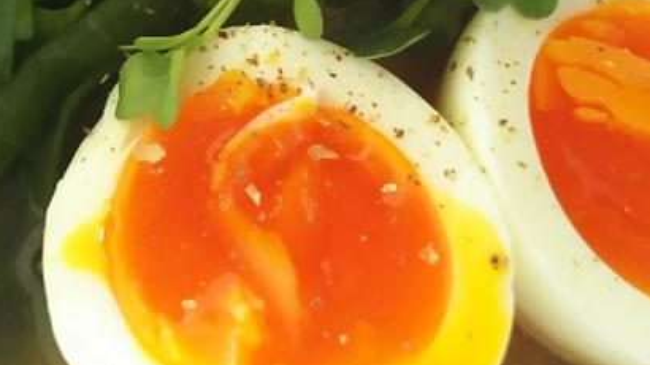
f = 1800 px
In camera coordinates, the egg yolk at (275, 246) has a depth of 19.7 centimetres.
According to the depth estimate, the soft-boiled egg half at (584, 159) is 20.6 centimetres from the camera.
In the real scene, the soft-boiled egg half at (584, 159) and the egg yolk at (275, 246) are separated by 3.8 centimetres, point to point.
